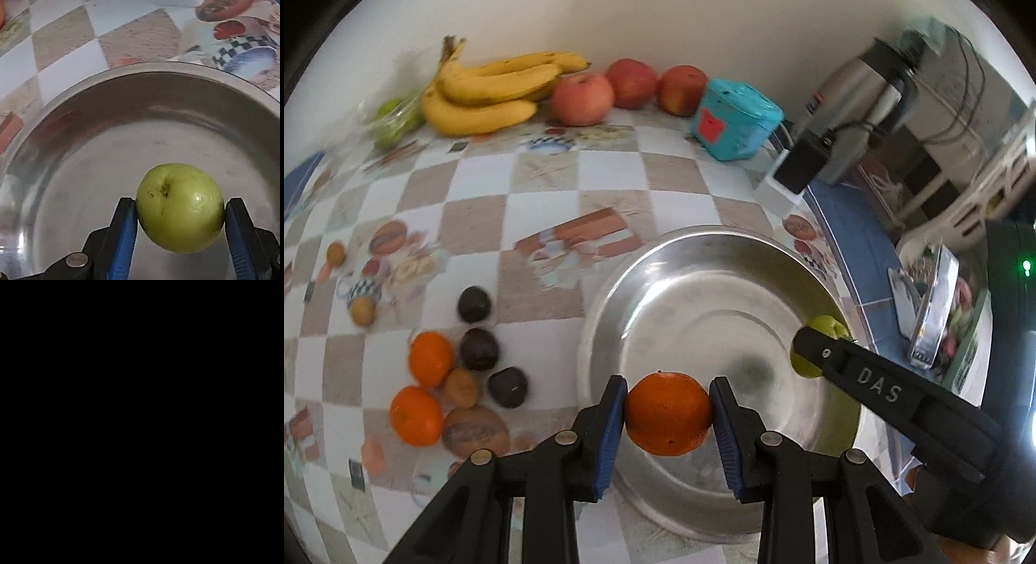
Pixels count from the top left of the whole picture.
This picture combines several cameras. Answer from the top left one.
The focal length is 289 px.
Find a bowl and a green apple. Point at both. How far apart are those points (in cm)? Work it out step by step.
Bowl: at (265, 177), depth ≈ 16.8 cm
Green apple: at (181, 207), depth ≈ 10.6 cm
Offset across the image ≈ 5.2 cm
Depth offset = 16.8 - 10.6 = 6.2 cm
Total distance = sqrt(offset across the image^2 + depth offset^2) = sqrt(5.2^2 + 6.2^2) = 8.1 cm
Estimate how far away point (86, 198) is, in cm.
19.2
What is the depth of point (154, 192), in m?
0.111
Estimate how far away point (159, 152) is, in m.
0.193
